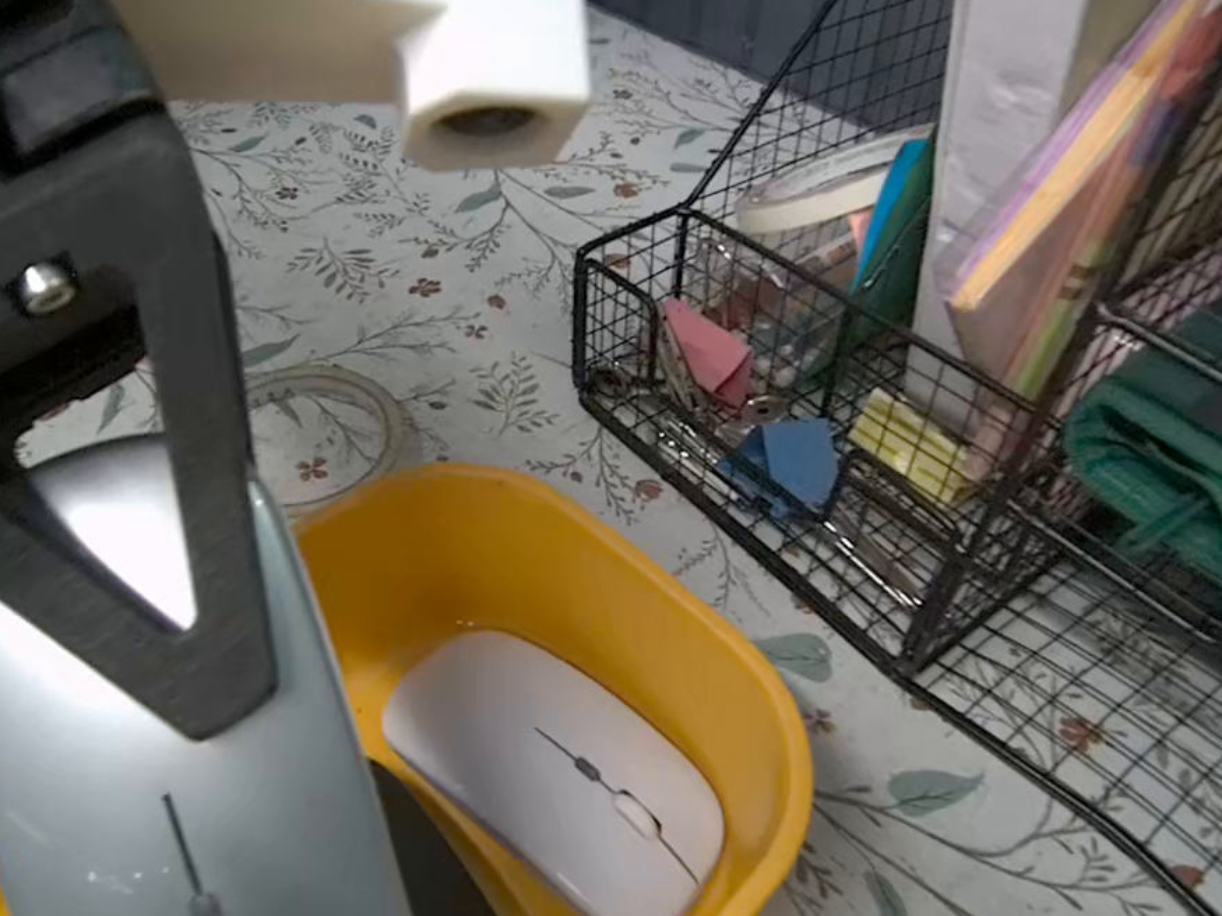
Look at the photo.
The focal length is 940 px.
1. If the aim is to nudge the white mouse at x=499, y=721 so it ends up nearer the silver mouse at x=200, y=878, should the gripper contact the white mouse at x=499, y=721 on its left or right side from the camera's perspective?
right
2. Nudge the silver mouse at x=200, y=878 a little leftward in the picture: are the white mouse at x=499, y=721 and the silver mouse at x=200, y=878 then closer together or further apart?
further apart
